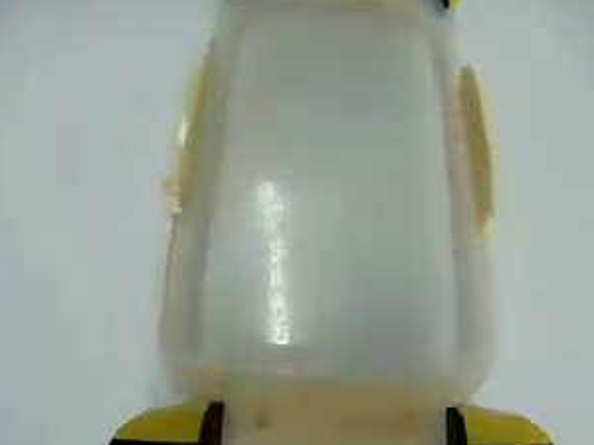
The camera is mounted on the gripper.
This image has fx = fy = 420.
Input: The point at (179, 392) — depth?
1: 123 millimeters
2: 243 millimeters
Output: 1
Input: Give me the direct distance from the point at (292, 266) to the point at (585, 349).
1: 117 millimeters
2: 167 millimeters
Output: 1
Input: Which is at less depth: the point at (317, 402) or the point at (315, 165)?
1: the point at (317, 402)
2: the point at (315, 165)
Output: 1
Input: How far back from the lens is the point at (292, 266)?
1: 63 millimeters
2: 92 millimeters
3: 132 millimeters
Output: 3
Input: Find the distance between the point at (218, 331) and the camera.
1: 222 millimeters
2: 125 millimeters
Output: 2
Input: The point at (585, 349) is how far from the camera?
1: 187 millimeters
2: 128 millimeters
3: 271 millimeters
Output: 2
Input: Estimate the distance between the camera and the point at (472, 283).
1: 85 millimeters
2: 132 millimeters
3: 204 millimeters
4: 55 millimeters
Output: 2
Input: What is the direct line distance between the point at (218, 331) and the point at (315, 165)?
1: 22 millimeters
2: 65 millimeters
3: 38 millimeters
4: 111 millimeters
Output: 2
